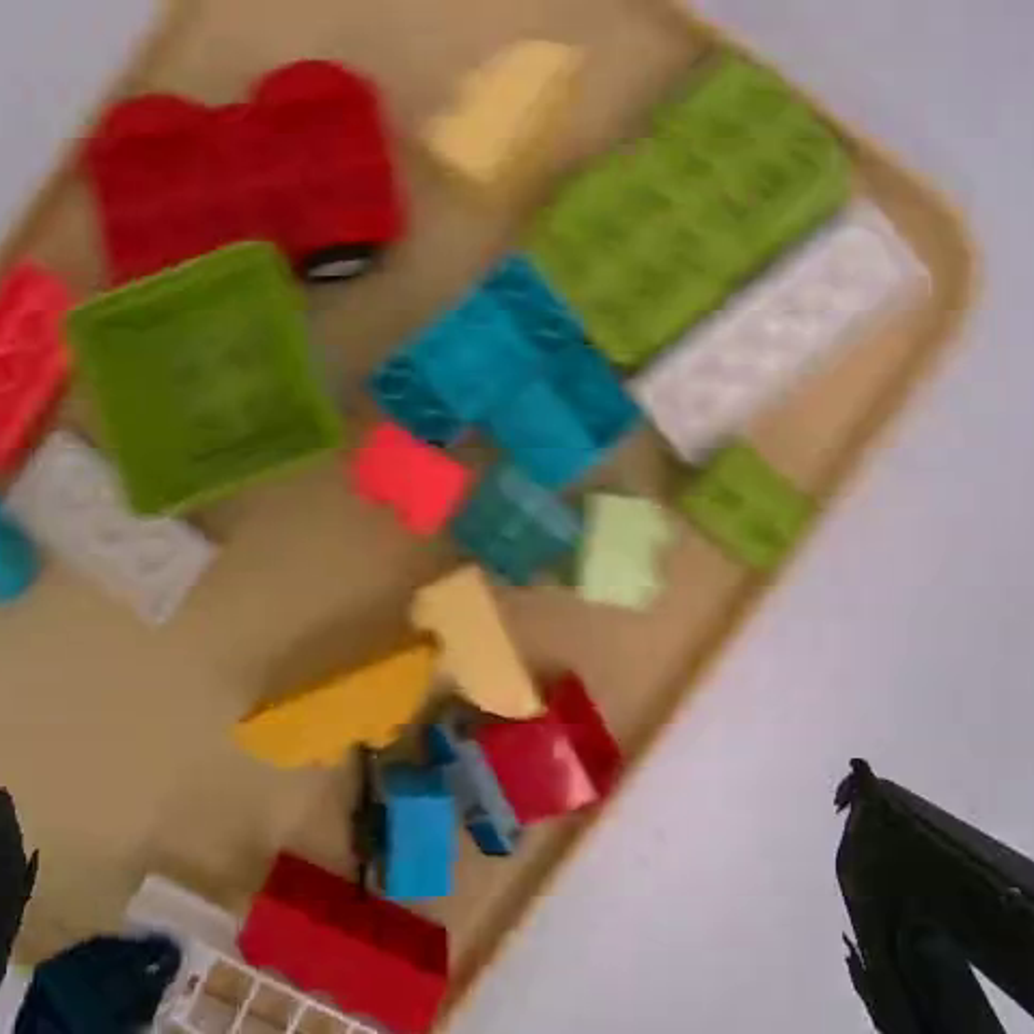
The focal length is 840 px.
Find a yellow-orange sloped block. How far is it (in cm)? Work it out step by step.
Position in the image: (341, 709)
Edge pixels: (254, 755), (433, 676)
Size in pixels = sqrt((433 - 254)^2 + (755 - 676)^2) = 196 px
Physical size ≈ 5.9 cm
Distance = focal length * physical size / size in pixels = 840 * 5.9 / 196 = 25.3 cm
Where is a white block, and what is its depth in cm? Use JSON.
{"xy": [783, 324], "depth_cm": 25.9}
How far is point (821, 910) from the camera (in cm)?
28.3
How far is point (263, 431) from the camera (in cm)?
24.5
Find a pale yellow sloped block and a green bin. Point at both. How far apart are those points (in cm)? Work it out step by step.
Pale yellow sloped block: at (474, 643), depth ≈ 24.7 cm
Green bin: at (201, 378), depth ≈ 24.2 cm
Difference across the image ≈ 11.0 cm
Depth difference = 24.7 - 24.2 = 0.5 cm
Straight-line distance = sqrt(difference across the image^2 + depth difference^2) = sqrt(11.0^2 + 0.5^2) = 11.0 cm
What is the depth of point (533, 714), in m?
0.249
